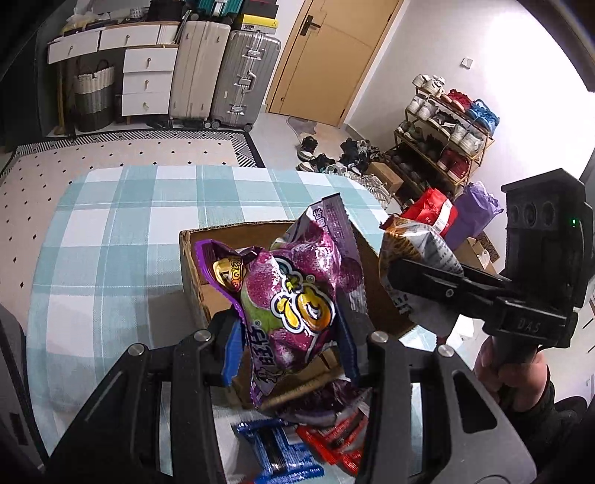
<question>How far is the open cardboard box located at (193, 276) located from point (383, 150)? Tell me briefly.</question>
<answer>I get 291cm.</answer>
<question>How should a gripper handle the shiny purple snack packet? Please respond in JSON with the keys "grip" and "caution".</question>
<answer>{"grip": "Hold it gently from both sides with light, even pressure", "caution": "Avoid squeezing hard, as the packet could burst or its contents could be crushed"}</answer>
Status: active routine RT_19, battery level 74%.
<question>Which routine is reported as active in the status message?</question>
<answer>RT_19</answer>
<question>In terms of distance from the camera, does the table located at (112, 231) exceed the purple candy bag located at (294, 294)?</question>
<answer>Yes.</answer>
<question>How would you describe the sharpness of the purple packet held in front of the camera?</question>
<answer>Reasonably sharp and clear</answer>
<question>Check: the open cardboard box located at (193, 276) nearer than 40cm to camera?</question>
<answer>Yes.</answer>
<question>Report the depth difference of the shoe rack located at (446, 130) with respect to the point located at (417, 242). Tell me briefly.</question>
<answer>Roughly 126cm.</answer>
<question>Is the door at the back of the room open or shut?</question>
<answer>The door at the back of the room is shut.</answer>
